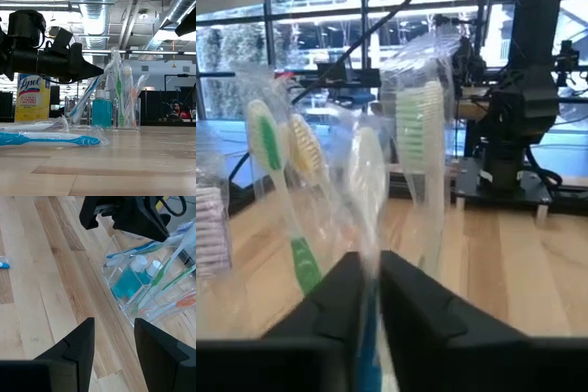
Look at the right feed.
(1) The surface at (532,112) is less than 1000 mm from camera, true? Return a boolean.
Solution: True
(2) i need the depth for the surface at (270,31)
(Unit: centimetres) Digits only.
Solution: 434.1
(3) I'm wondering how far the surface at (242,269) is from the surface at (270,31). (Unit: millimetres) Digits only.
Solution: 4761
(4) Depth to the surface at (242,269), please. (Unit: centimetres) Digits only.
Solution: 35.4
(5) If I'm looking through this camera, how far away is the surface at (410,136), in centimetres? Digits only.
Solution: 12.3
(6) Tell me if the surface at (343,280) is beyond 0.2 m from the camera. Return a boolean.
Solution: False
